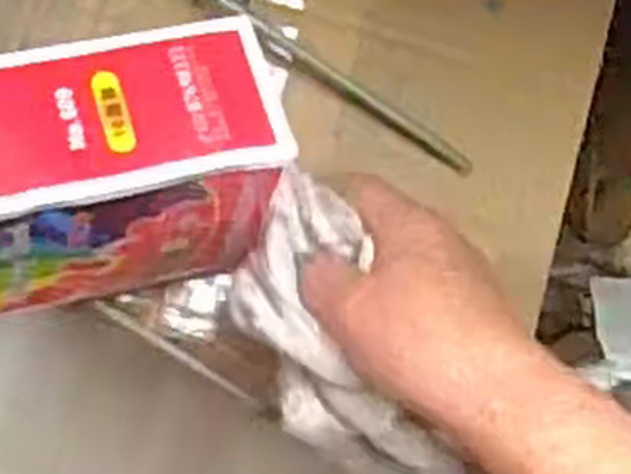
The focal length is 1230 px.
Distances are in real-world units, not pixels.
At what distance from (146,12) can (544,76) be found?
18.1 cm

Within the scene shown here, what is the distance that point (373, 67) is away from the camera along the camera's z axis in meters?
0.55

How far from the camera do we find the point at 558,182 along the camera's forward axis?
0.55 m

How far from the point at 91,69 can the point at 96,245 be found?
0.07m

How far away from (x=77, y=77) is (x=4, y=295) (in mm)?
91

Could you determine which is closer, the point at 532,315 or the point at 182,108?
the point at 182,108

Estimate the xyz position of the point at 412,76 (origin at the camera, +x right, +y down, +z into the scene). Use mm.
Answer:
(44, -72, 552)

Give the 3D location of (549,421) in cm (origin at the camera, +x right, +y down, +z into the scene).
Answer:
(7.3, 5.8, 38.9)

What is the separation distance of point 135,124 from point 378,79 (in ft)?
0.50

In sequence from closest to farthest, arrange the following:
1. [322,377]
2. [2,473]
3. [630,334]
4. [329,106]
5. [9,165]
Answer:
[9,165] → [322,377] → [329,106] → [630,334] → [2,473]

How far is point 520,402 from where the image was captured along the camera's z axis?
1.297 ft

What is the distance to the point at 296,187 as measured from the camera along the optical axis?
478 mm

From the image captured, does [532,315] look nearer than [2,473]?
Yes

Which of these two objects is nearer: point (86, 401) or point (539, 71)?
point (539, 71)

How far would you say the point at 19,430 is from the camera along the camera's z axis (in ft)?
2.48

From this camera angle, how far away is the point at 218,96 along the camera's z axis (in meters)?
0.45

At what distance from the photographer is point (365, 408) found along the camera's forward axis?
45.8cm

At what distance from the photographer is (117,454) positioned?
0.77m

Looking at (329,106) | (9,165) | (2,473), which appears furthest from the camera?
(2,473)

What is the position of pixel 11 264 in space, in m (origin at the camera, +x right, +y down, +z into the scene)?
(-0.111, 0.010, 0.444)

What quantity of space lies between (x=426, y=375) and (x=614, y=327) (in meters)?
0.26

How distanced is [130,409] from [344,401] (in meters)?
0.34

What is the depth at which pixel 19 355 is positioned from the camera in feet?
2.49
